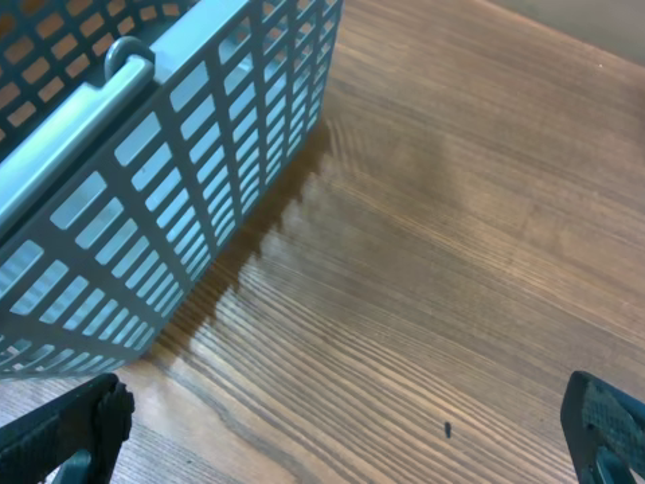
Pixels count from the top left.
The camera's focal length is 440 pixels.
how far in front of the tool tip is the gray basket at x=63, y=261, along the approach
roughly 96 mm
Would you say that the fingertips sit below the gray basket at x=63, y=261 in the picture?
yes
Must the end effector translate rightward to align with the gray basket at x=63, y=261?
no
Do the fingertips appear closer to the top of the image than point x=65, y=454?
yes
